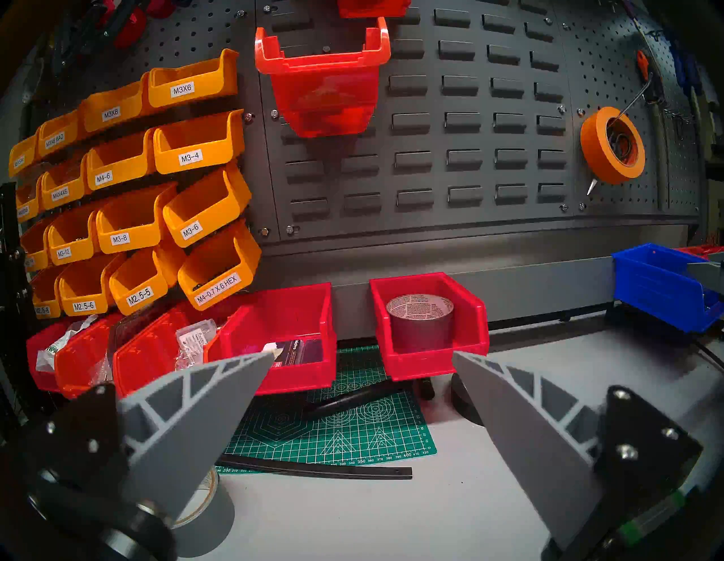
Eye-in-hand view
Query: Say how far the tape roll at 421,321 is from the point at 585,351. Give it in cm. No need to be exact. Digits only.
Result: 35
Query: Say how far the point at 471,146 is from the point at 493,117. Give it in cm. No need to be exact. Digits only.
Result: 5
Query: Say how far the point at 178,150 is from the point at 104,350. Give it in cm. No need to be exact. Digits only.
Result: 26
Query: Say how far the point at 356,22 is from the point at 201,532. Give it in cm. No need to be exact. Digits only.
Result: 57
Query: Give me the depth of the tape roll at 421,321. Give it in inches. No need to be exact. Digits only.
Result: 12
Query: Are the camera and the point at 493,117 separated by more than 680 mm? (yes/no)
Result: no
